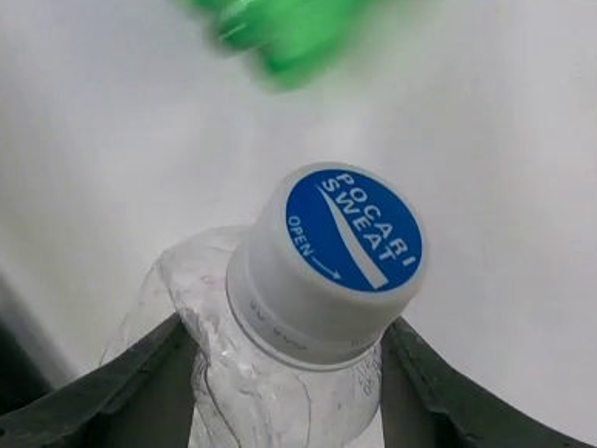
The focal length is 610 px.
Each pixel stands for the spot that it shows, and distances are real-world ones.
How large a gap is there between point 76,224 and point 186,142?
79 millimetres

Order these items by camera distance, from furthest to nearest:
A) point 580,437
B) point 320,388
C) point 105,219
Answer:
point 580,437 > point 105,219 > point 320,388

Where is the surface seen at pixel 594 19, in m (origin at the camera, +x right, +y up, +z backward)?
(0.124, 0.086, -0.251)

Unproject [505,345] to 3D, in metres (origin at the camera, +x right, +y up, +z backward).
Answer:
(0.114, -0.067, -0.327)

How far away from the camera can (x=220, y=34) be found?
22.2 cm

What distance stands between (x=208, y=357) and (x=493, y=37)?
0.644 ft

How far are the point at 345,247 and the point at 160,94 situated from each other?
0.672 ft

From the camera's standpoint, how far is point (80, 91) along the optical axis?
28.8cm

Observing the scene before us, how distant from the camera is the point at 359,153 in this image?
288 millimetres

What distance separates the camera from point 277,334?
0.375 feet

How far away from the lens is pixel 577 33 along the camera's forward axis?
10.00 inches

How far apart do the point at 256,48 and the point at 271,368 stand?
136mm

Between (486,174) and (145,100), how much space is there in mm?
165

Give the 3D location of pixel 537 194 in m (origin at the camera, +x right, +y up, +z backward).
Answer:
(0.115, 0.014, -0.287)

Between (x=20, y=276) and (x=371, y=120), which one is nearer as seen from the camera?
(x=371, y=120)

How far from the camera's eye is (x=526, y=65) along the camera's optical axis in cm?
26.2

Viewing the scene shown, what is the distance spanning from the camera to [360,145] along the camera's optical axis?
0.286 m

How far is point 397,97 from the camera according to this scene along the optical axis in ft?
0.900

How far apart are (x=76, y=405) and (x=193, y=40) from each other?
0.706 ft

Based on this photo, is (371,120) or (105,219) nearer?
(371,120)

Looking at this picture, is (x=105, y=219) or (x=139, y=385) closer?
(x=139, y=385)

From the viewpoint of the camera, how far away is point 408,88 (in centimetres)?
27.2

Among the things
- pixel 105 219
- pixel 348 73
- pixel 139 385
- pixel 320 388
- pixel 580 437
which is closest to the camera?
pixel 139 385
